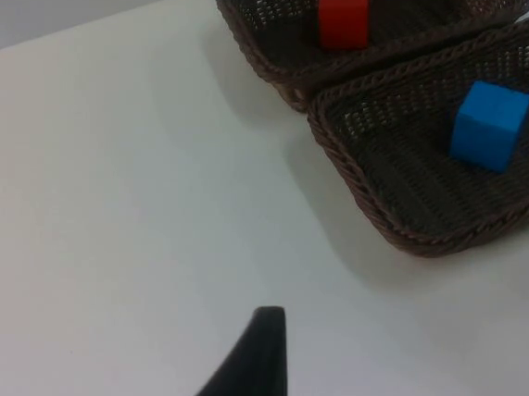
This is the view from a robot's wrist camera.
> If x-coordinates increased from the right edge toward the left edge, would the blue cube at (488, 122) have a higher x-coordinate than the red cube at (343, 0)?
No.
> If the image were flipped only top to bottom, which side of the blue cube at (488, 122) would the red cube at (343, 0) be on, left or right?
Left.
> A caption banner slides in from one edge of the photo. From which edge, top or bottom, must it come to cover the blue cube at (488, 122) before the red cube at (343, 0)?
Bottom.
